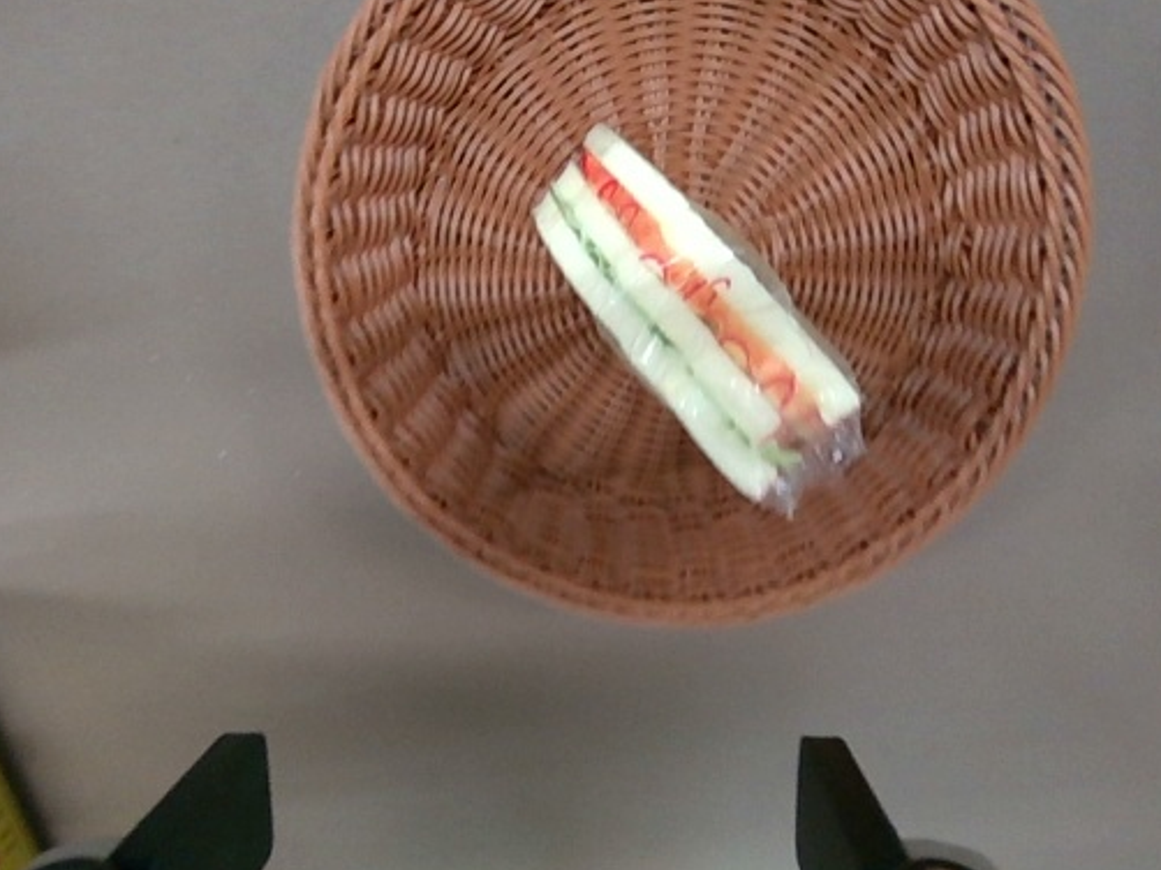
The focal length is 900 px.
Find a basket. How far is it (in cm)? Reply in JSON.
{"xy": [415, 357], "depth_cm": 38.1}
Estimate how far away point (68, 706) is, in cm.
48.0
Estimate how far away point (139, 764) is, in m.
0.492
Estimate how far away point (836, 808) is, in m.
0.122
